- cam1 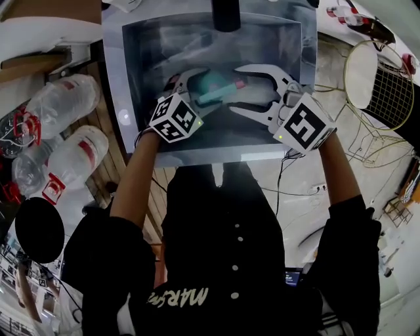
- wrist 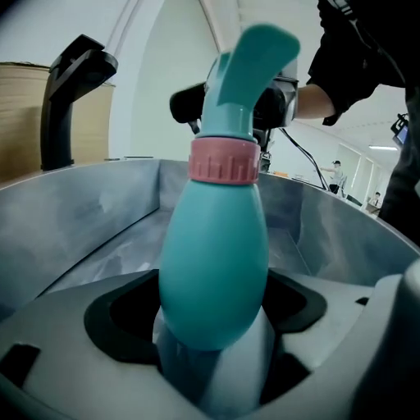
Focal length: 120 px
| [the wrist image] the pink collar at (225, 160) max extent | 4 centimeters |
